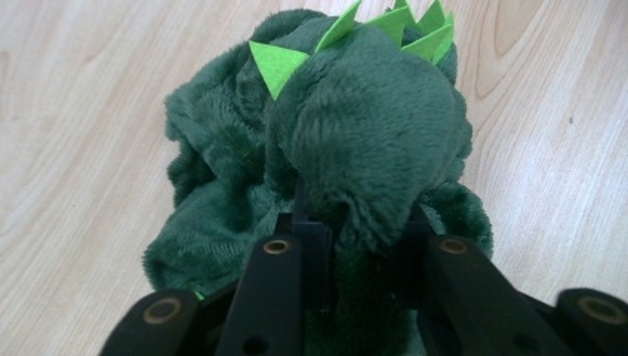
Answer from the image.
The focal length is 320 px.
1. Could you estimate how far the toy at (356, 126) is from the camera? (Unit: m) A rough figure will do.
0.08
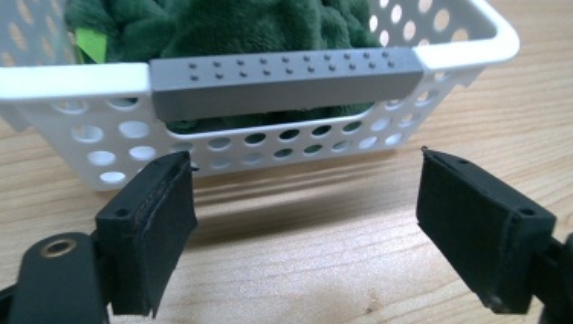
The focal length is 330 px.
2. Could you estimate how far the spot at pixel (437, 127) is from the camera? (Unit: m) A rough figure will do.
0.20
